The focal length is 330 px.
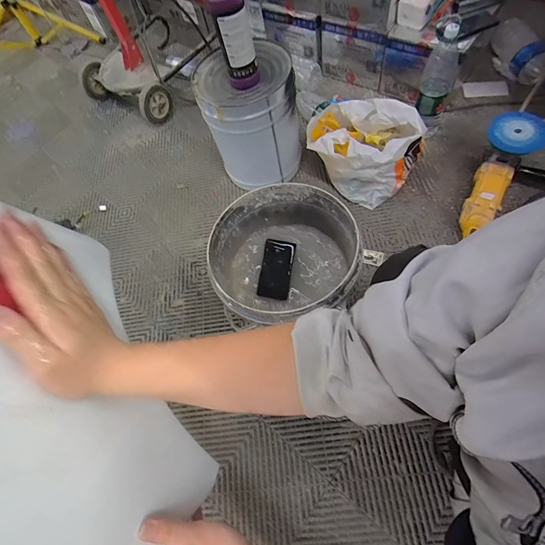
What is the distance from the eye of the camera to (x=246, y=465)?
2.506ft

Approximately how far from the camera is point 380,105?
34.82 inches

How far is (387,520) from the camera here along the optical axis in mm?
663

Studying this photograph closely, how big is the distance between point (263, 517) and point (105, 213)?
103.6cm

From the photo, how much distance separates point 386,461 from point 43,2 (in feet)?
7.25

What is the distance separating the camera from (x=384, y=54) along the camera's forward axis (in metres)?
1.11

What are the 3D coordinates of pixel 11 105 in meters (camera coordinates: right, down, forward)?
(-1.127, -0.722, 1.415)

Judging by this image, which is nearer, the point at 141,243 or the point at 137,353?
the point at 137,353

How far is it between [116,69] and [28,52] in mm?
646

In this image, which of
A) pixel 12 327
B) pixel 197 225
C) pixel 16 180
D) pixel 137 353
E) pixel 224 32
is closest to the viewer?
pixel 12 327

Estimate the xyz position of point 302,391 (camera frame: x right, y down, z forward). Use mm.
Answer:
(32, 125, 345)

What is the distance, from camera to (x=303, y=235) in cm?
77.2

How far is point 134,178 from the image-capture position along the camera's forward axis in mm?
1222

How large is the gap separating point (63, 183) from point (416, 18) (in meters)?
1.33

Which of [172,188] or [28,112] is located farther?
[28,112]

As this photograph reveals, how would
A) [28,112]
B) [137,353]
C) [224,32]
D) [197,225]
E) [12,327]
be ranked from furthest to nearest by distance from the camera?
[28,112]
[197,225]
[224,32]
[137,353]
[12,327]

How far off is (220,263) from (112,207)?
27.69 inches

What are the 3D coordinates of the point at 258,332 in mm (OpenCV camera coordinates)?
(-16, 69, 375)

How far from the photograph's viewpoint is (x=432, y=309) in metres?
0.22

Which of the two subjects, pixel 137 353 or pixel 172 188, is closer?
pixel 137 353

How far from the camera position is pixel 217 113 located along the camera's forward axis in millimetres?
833

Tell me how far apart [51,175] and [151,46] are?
0.72 meters

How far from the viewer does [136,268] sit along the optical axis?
106.5 centimetres
